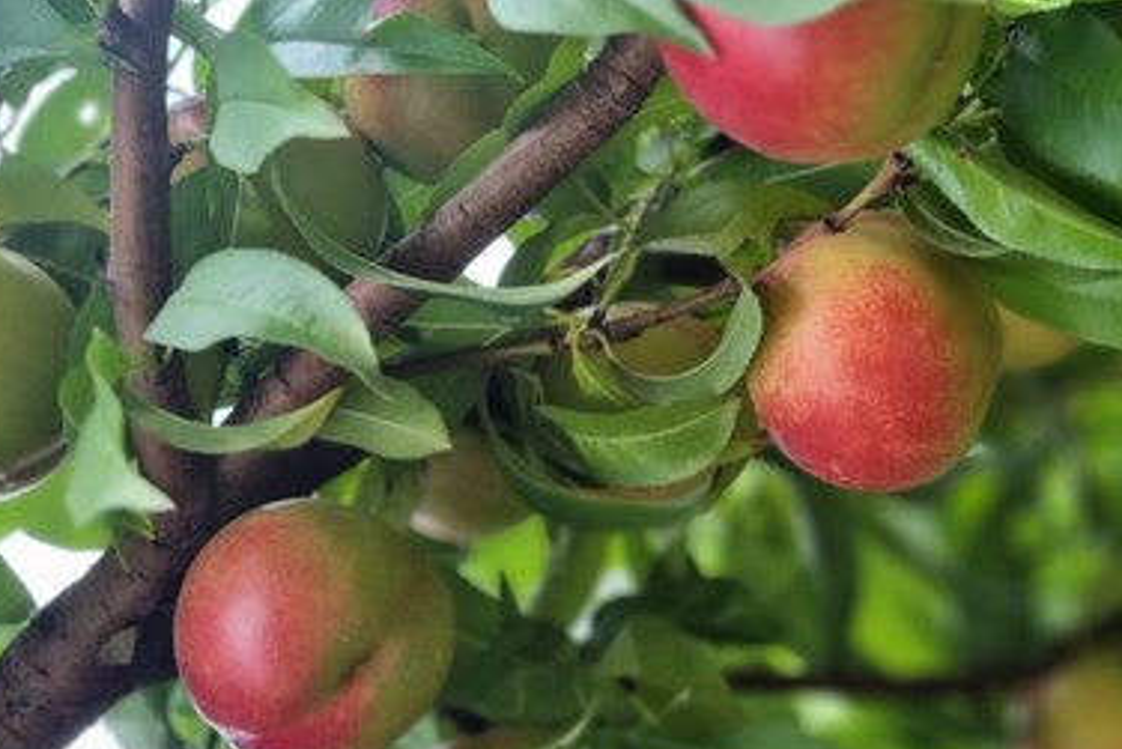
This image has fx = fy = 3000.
Not the length, the width: how wide is the ripening peach @ (872, 356), in inches? 2.3 inches
Find the distance between the shaded leaf @ (264, 308) and the camera. (in inches) 25.6 inches
